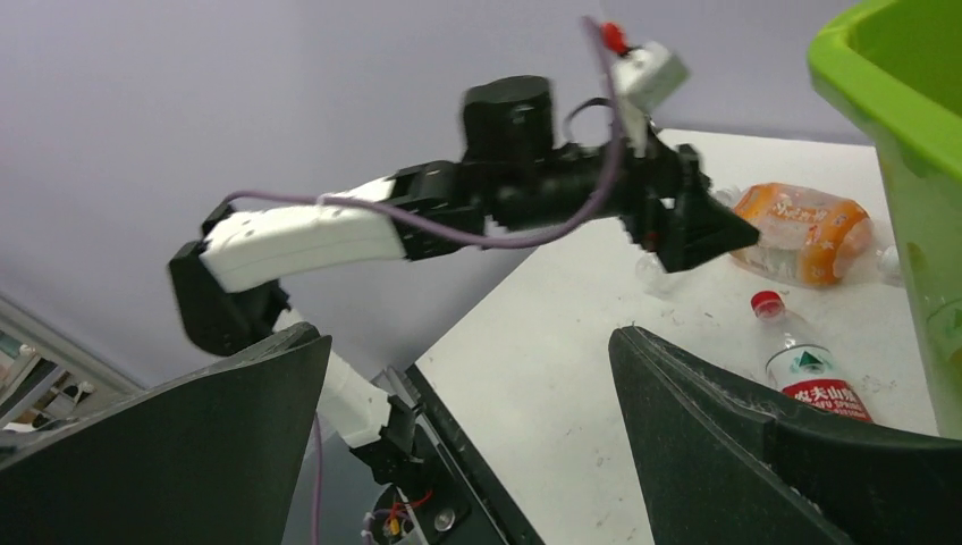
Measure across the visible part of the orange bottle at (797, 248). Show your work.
Actual span: about 12.3 cm
Endpoints: (790, 282), (810, 188)
Apparent span = sqrt((810 - 790)^2 + (282 - 188)^2) = 96 px
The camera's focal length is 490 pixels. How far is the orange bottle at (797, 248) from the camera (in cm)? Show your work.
Depth = focal length * actual span / apparent span = 490 * 12.3 / 96 = 62.8 cm
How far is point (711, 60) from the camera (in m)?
0.817
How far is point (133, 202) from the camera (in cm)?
69.0
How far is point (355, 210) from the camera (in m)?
0.399
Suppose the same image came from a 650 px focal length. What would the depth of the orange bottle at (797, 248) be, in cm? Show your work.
Depth = focal length * actual span / apparent span = 650 * 12.3 / 96 = 83.3 cm
